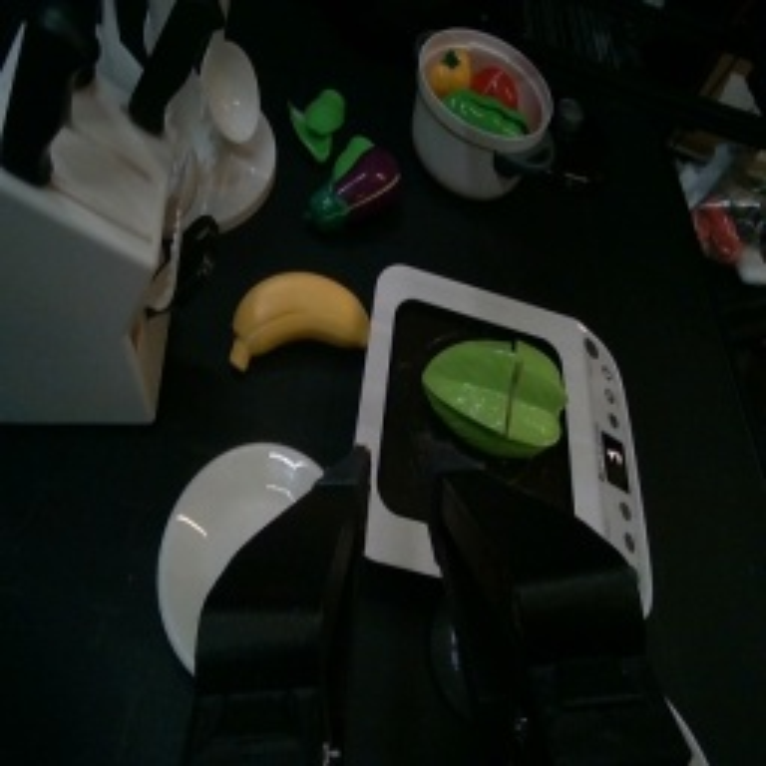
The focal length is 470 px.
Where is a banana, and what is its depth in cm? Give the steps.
Pixel: (303, 309)
Opposite edges: (235, 326), (359, 304)
Apparent span = √((359 − 235)² + (326 − 304)²) = 126 px
Physical span ≈ 7.7 cm
Depth = focal length × physical span ÷ apparent span = 470 × 7.7 ÷ 126 = 28.7 cm
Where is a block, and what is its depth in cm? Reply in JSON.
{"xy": [88, 228], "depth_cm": 17.7}
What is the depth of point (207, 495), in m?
0.244
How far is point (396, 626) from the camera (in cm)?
24.5
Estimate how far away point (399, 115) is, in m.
0.415
